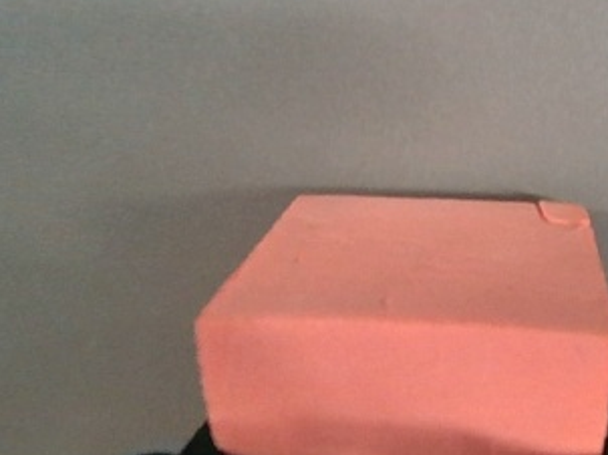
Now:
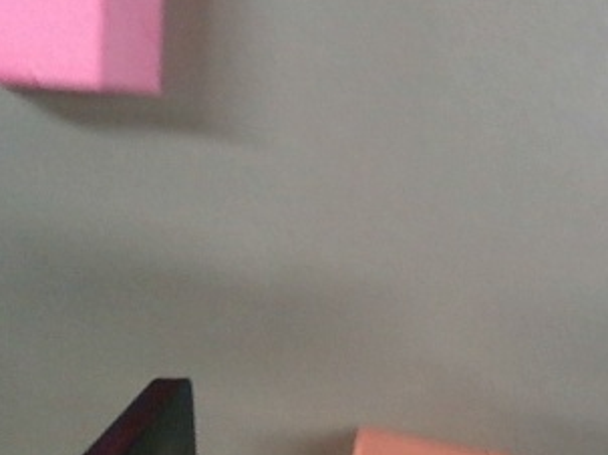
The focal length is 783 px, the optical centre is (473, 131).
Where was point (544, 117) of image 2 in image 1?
out of view
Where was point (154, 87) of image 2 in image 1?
out of view
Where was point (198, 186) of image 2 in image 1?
out of view
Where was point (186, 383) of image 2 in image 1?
on the gripper
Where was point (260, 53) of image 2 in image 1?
out of view
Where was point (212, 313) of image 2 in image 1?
out of view
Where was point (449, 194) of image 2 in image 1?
out of view
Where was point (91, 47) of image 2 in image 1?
out of view
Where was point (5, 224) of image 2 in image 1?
out of view
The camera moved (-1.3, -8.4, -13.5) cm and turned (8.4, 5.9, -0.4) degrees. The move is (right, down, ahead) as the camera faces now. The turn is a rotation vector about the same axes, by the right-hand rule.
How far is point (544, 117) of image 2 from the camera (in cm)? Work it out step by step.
Same point in image 1: out of view, so can't triangulate
Depth by eye ≈ 30.6 cm
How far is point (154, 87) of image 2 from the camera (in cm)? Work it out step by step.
Same point in image 1: out of view, so can't triangulate
Depth by eye ≈ 28.8 cm
